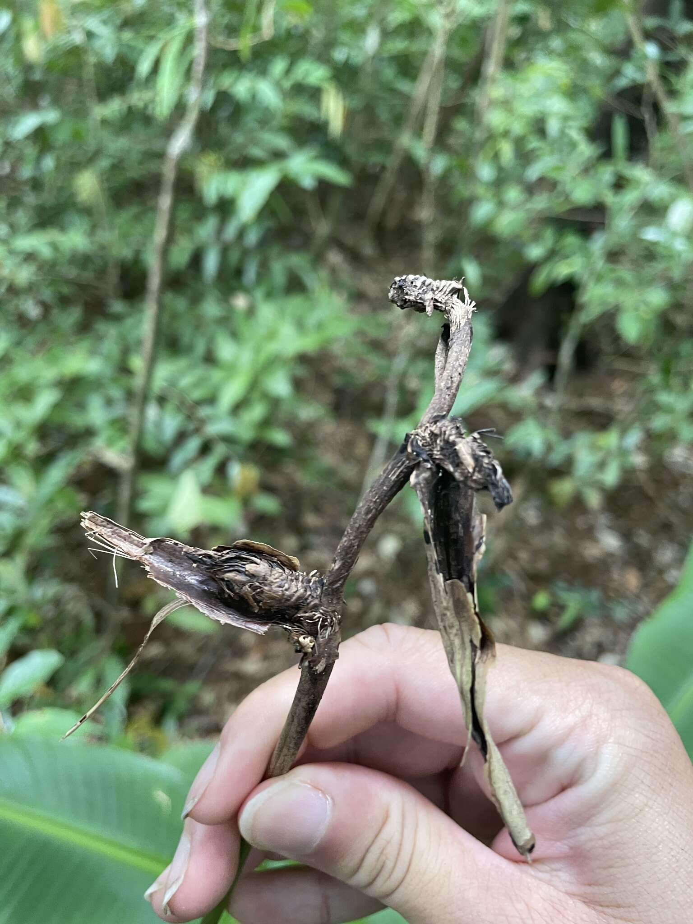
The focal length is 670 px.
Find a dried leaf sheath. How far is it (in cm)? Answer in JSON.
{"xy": [467, 622], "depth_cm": 10.8}
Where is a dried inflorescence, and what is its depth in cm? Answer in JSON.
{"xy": [221, 576], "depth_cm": 12.7}
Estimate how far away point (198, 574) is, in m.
0.13
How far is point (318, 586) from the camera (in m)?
0.13
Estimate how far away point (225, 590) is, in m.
0.13
